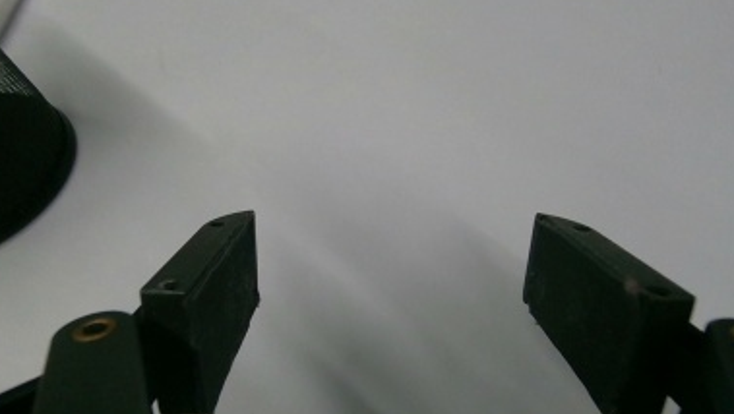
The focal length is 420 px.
(1) If I'm looking through this camera, how far away is the point at <672, 347>, in centimeters? Digits only.
Solution: 6.6
(2) In terms of distance from the camera, by what margin does the point at <723, 28> exceed the point at <657, 244>, in centimeters? Digits only.
Solution: 6.1
(3) What's the z-distance of the point at <669, 177> from the camera, in centimeters? Digits only.
Solution: 16.3
(4) how far away is the point at <61, 62> from the point at <283, 134>
Answer in centimeters. Digits only.
Solution: 12.1
(5) Can you tell how far the point at <61, 62> is from the camera, in centimeters? Digits only.
Solution: 19.5
